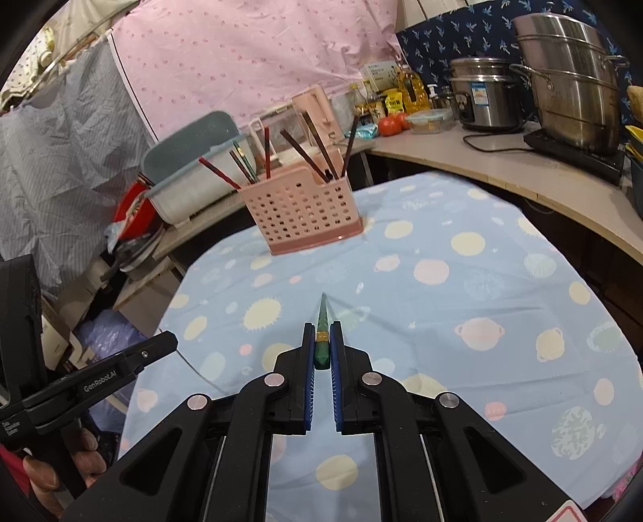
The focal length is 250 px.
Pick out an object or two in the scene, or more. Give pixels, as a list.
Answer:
- green chopstick (322, 321)

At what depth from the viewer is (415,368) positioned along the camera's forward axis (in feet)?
0.687

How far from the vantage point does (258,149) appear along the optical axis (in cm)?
79.0

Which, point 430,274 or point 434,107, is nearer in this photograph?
point 430,274

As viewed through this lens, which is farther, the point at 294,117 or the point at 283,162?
the point at 294,117

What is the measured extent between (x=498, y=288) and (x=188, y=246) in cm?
82.4

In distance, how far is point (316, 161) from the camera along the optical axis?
408 millimetres

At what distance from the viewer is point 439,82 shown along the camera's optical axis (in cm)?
87.2

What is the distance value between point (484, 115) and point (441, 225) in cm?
53.7

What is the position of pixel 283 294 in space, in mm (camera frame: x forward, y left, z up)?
(369, 59, -37)

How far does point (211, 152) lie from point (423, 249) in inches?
26.54

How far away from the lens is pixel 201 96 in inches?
29.09

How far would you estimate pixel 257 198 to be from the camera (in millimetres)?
406

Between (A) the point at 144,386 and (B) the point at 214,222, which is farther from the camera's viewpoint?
(B) the point at 214,222

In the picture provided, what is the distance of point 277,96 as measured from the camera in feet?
2.833

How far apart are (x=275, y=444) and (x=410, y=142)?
813 millimetres

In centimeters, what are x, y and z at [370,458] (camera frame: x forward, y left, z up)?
(15.7, -3.8, -15.3)

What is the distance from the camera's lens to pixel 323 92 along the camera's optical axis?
719mm
